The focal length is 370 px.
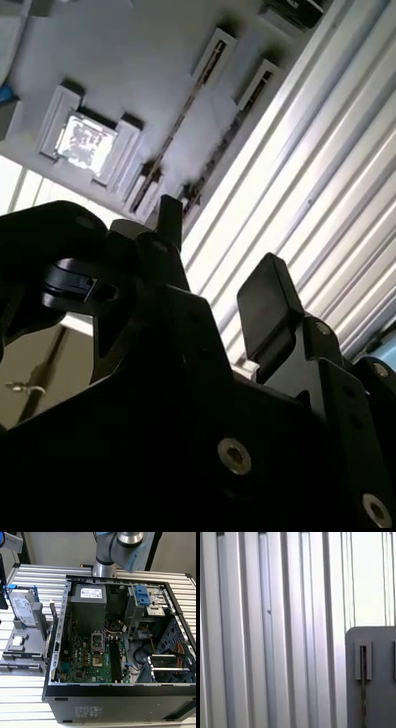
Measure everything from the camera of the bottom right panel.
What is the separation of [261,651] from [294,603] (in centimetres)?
5.5

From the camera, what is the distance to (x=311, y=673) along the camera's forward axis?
35.8cm

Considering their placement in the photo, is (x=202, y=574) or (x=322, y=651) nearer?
(x=322, y=651)

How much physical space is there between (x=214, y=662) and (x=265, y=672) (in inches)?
1.94

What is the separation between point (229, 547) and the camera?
38.4 cm

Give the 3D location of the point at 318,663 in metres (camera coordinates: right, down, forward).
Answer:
(0.020, 0.032, 0.358)

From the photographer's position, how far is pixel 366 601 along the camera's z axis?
35.5 centimetres

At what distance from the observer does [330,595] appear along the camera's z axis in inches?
14.27

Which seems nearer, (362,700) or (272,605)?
(362,700)

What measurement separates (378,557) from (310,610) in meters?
0.082

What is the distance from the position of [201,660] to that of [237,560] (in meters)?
0.102

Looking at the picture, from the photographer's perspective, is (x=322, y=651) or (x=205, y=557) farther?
(x=205, y=557)

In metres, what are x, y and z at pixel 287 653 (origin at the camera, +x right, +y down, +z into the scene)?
(-0.009, 0.023, 0.364)

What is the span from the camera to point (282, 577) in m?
0.373

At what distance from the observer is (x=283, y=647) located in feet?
1.198

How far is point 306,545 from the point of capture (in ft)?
1.223

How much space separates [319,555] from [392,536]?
0.072 metres

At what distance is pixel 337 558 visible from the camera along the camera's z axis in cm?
36.5

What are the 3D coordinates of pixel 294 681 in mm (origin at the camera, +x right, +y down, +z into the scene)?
(-3, 50, 360)

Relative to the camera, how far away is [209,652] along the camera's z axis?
0.378m

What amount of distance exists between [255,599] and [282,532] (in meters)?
0.069
